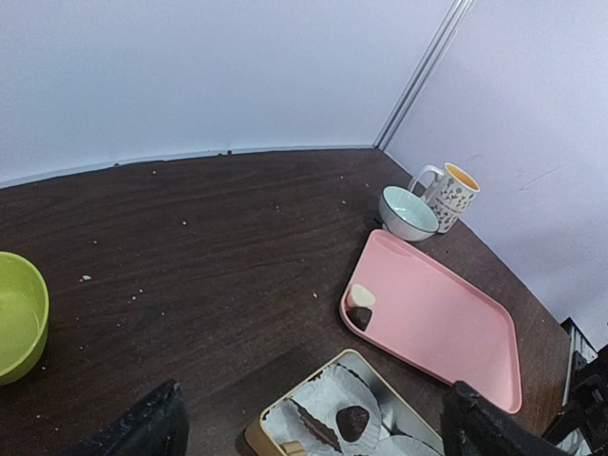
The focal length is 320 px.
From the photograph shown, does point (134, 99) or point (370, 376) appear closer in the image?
point (370, 376)

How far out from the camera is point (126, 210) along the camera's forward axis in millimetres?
340

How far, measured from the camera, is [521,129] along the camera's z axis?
61.7 centimetres

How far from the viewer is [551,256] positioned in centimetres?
62.0

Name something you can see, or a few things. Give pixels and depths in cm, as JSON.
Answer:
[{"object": "dark chocolate", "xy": [359, 316], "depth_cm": 34.7}, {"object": "pink tray", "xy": [446, 323], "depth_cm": 42.2}]

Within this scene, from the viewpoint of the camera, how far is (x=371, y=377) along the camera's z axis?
0.266 m

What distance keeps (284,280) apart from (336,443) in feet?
0.637

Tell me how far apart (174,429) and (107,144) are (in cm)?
43.7

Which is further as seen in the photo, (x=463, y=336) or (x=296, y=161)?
(x=296, y=161)

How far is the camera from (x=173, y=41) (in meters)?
0.344

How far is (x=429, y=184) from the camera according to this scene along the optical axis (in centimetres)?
59.7

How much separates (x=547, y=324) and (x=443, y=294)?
338mm

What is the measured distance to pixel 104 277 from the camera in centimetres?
26.9

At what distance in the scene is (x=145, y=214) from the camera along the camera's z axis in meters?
0.349

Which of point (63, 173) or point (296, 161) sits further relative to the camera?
point (296, 161)

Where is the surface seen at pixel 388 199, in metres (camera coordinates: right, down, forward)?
(0.127, -0.064, 0.525)

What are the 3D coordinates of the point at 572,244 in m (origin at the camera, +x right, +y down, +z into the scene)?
(0.609, 0.017, 0.579)

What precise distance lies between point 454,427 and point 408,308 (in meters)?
0.344
